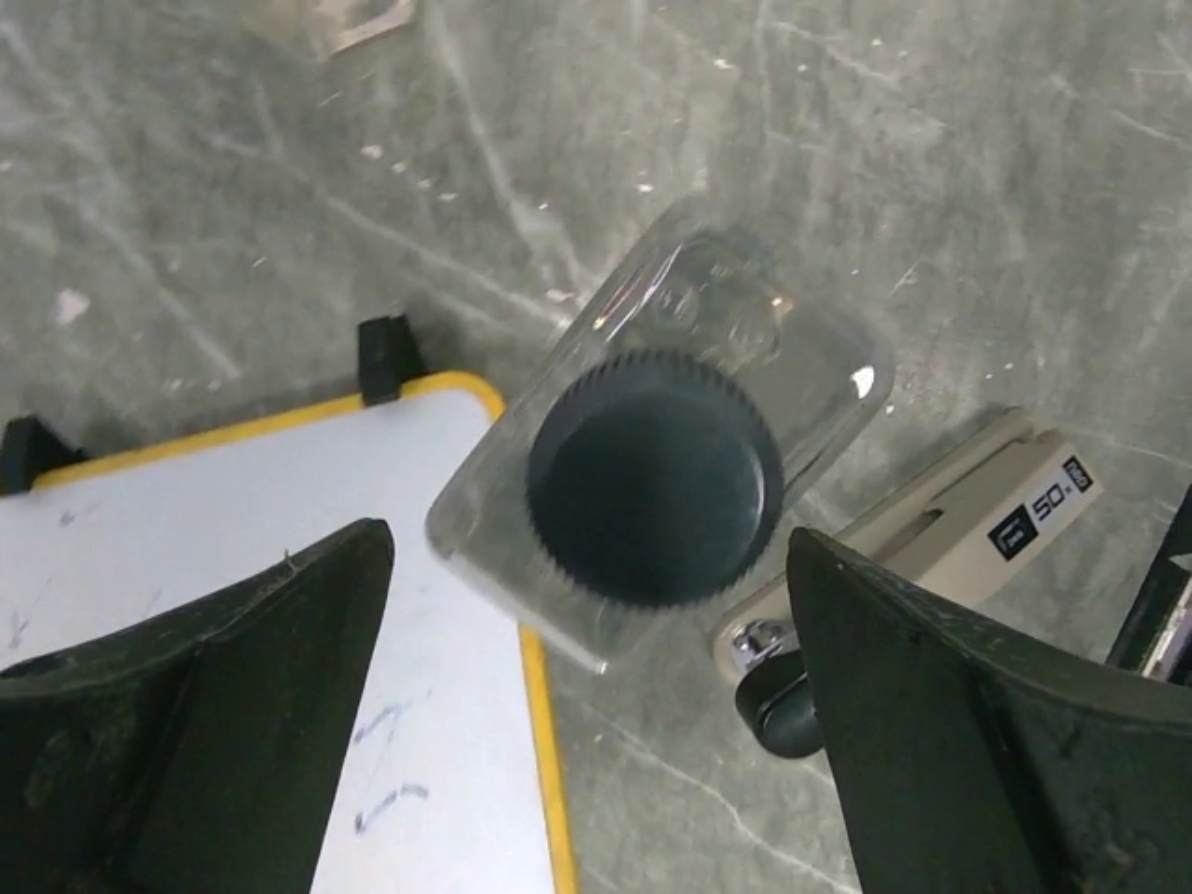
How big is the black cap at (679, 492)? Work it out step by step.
True size ≈ 3.5 cm
Edge pixels: (542, 424), (770, 538)
Size in the image = sqrt((770 - 542)^2 + (538 - 424)^2) = 255 px
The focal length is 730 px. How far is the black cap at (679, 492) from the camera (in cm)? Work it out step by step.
Depth = focal length * true size / size in the image = 730 * 3.5 / 255 = 10.0 cm
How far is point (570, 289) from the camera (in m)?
0.267
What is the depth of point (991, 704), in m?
0.073
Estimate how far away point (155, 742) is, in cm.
7.3
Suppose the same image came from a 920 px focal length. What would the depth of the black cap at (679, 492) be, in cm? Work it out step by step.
Depth = focal length * true size / size in the image = 920 * 3.5 / 255 = 12.6 cm
